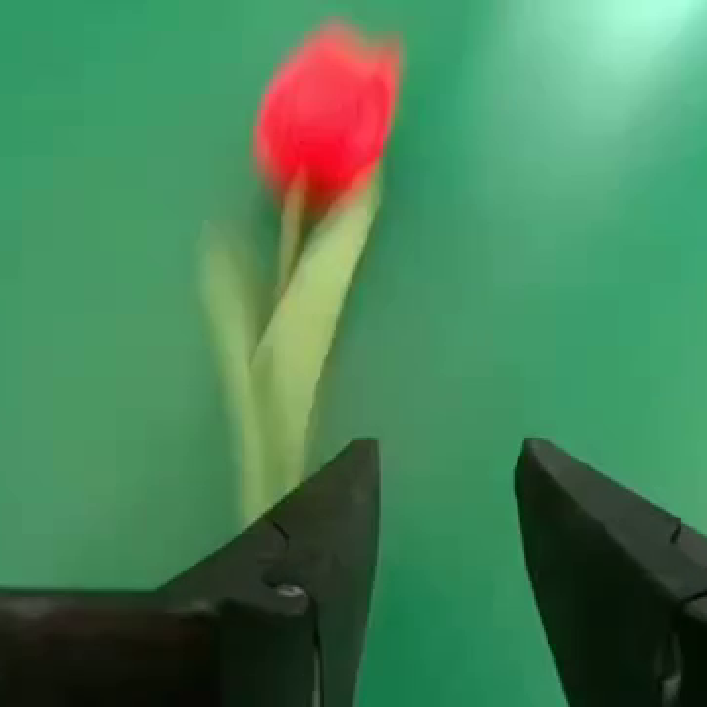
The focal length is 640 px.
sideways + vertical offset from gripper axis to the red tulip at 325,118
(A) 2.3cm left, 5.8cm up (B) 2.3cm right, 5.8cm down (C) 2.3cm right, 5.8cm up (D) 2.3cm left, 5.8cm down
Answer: (A)
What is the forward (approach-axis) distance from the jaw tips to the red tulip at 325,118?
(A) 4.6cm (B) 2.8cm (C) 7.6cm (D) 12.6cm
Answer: (C)
